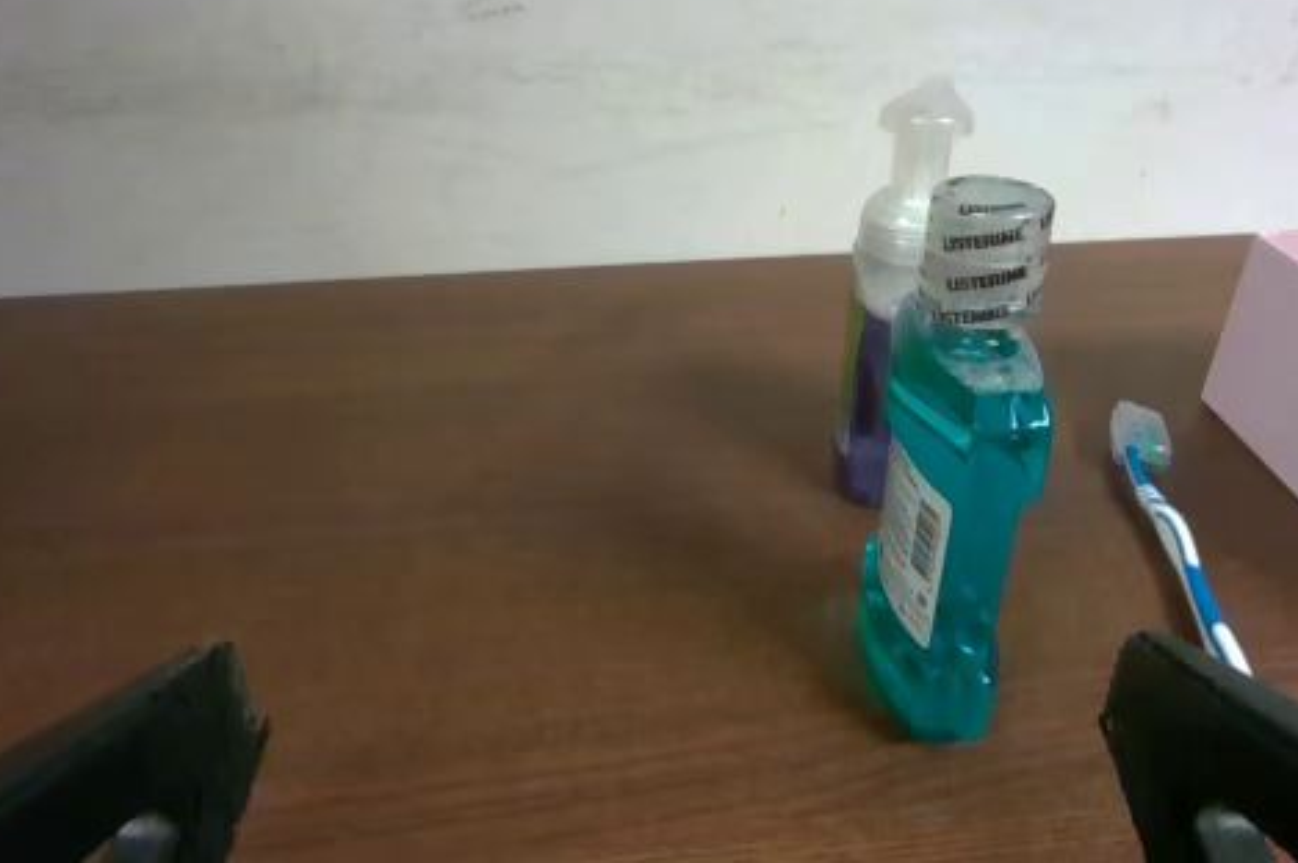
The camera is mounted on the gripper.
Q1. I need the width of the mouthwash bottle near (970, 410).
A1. 0.046 meters.

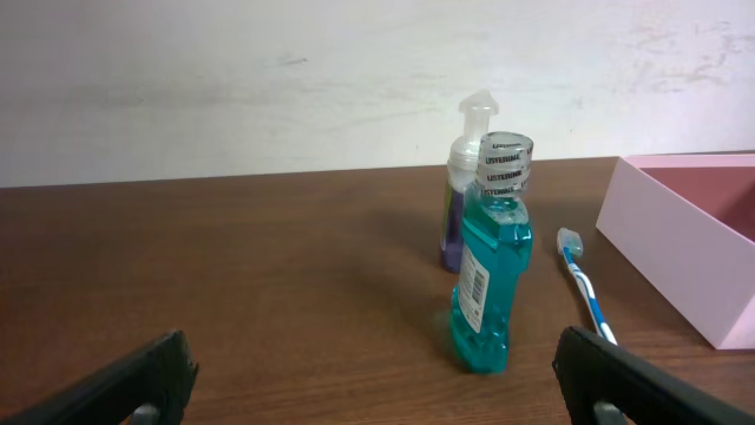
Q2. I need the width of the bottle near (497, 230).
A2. 0.045 meters.

